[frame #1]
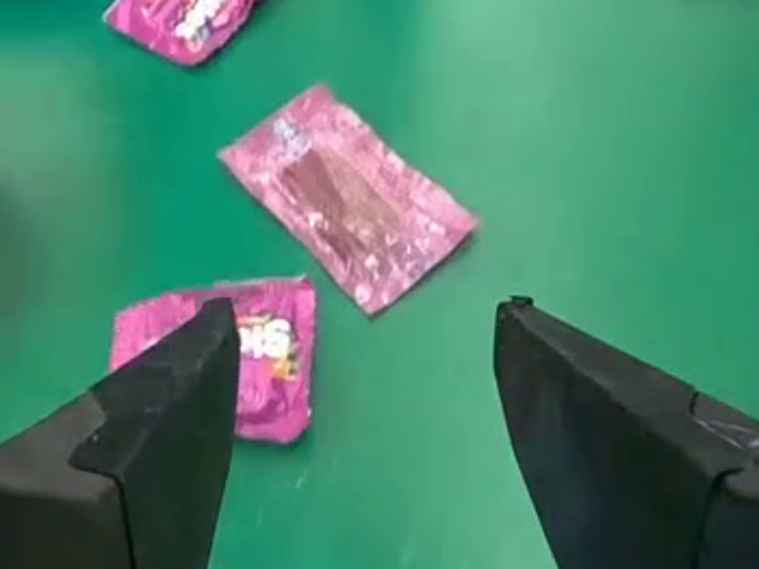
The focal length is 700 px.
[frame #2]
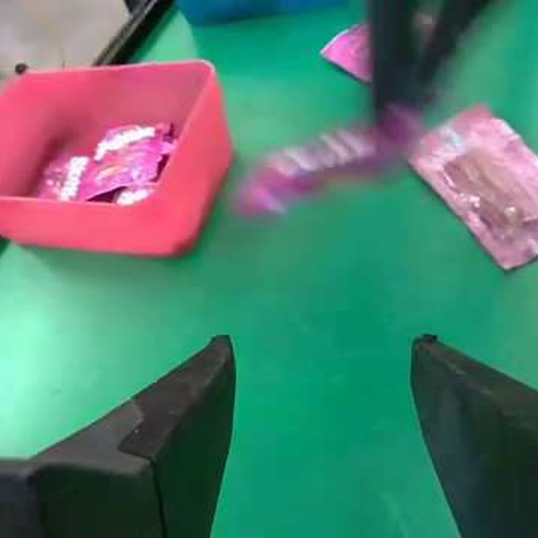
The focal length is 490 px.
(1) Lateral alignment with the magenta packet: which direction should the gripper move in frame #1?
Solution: left
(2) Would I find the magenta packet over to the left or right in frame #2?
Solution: right
